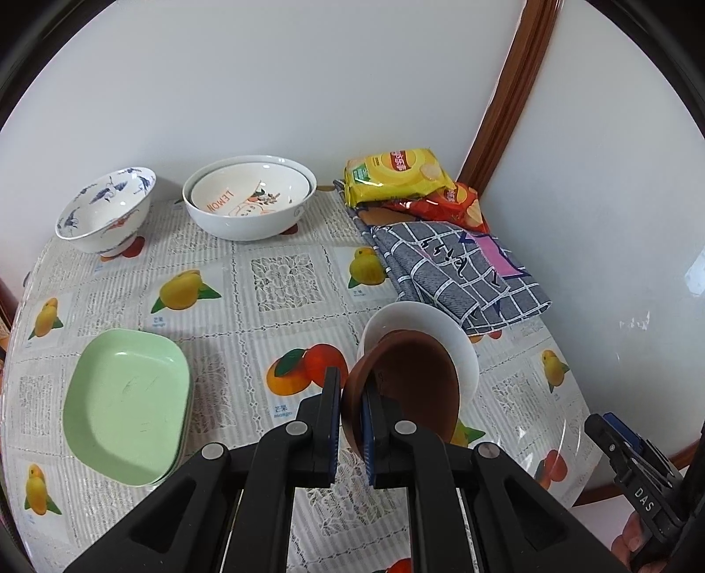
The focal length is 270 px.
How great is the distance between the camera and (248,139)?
0.382 m

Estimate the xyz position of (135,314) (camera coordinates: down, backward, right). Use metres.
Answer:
(0.008, -0.248, -0.251)

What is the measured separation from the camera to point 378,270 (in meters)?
0.379

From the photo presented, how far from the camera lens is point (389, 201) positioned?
45.8cm

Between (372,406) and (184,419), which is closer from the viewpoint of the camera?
(372,406)

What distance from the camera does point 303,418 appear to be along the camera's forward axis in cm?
8.7

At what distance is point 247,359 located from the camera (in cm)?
26.0

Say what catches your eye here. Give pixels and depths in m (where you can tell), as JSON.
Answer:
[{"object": "table", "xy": [282, 282], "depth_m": 0.329}, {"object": "blue-patterned bowl", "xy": [104, 216]}, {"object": "brown bowl", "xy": [406, 392], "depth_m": 0.139}, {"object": "white lettered bowl", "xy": [249, 201], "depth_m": 0.397}]

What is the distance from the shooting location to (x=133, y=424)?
175mm

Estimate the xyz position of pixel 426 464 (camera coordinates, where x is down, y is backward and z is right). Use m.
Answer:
(0.042, -0.062, 0.021)

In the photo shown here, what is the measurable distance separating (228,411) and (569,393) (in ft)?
1.591

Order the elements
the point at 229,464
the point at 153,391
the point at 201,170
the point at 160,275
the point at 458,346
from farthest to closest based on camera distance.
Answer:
the point at 201,170, the point at 160,275, the point at 458,346, the point at 153,391, the point at 229,464

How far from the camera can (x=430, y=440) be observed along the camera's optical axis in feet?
0.234

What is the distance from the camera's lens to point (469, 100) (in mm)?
432

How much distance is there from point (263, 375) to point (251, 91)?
0.425 m

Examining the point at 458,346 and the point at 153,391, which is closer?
the point at 153,391

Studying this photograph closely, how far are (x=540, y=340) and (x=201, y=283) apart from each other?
51.7 cm
